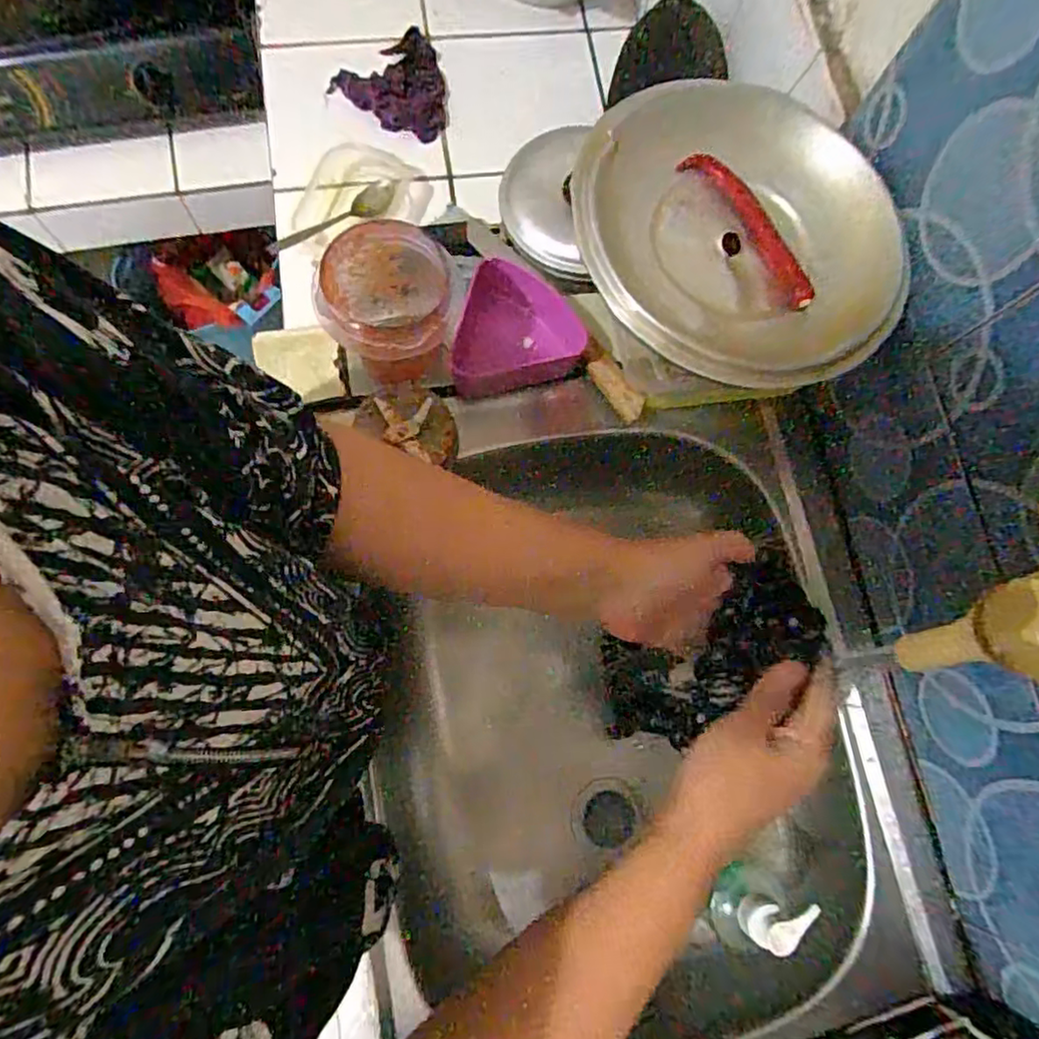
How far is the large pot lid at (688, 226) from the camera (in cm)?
43.0
